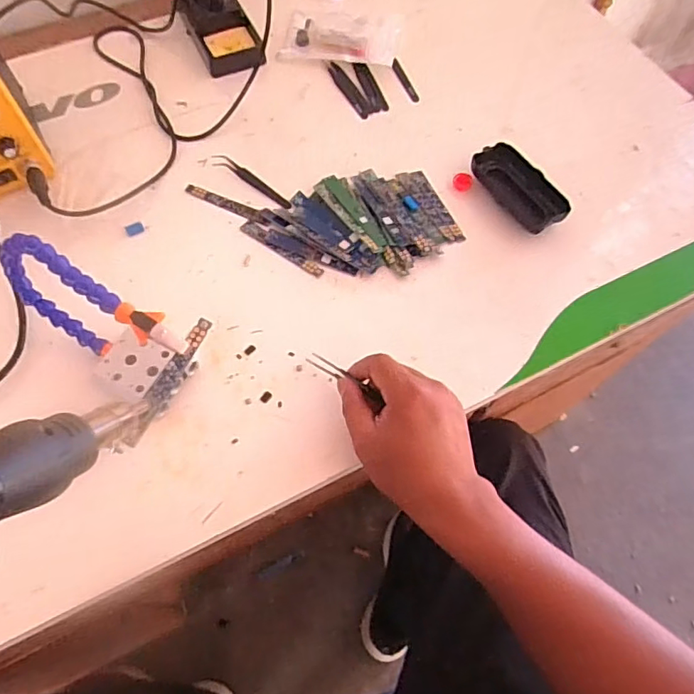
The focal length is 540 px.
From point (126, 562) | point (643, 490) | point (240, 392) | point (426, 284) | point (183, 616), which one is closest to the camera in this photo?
point (126, 562)

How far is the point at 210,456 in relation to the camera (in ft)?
1.464

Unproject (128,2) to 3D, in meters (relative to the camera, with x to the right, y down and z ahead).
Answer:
(-0.295, -0.465, 0.727)

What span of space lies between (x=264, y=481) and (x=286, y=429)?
0.046 m

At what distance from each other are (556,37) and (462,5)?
0.133 m

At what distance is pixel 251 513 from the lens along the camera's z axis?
42.5 cm

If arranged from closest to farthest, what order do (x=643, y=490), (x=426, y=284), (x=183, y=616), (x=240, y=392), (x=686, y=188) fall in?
(x=240, y=392) < (x=426, y=284) < (x=686, y=188) < (x=183, y=616) < (x=643, y=490)

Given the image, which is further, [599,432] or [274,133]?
[599,432]

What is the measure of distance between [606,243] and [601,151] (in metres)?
0.135

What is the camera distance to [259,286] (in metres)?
0.522

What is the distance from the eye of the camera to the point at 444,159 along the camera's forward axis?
0.593 m

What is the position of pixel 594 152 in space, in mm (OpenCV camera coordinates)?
(279, -219, 607)

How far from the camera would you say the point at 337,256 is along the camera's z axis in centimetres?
53.0

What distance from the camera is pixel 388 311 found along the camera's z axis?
0.513m

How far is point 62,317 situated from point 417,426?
321mm

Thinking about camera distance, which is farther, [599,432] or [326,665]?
[599,432]

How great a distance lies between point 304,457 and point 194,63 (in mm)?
507

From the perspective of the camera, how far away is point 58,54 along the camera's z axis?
0.649 meters

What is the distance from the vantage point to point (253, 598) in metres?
0.996

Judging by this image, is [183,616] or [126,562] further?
[183,616]

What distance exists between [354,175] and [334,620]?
0.820 meters

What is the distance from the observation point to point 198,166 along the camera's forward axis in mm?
583

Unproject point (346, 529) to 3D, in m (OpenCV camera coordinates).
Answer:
(-0.001, 0.355, 1.046)
